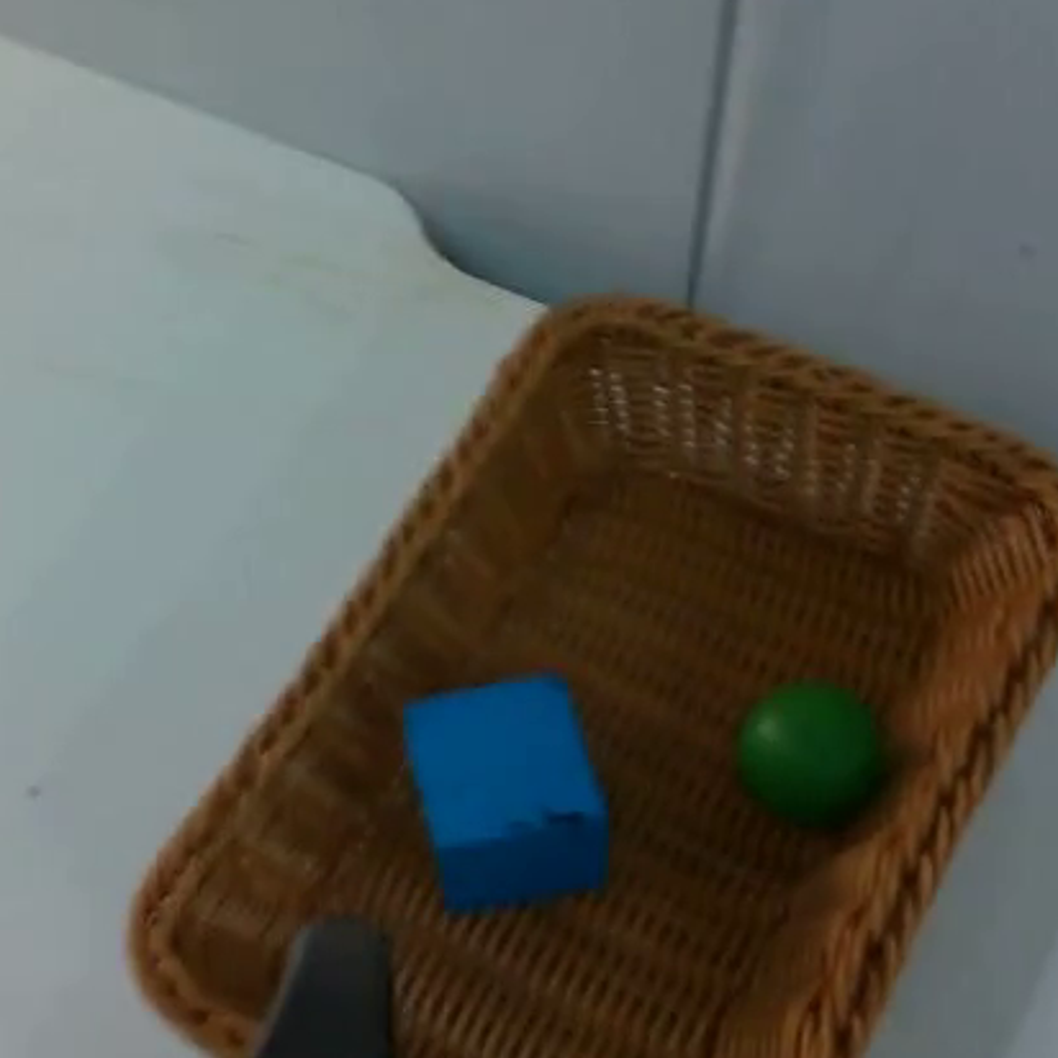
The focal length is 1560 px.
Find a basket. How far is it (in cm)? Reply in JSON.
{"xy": [684, 514], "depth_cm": 56.4}
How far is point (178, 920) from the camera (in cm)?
45.3
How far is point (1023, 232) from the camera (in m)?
0.517
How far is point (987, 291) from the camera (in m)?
0.545
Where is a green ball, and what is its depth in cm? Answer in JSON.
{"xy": [810, 740], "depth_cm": 47.4}
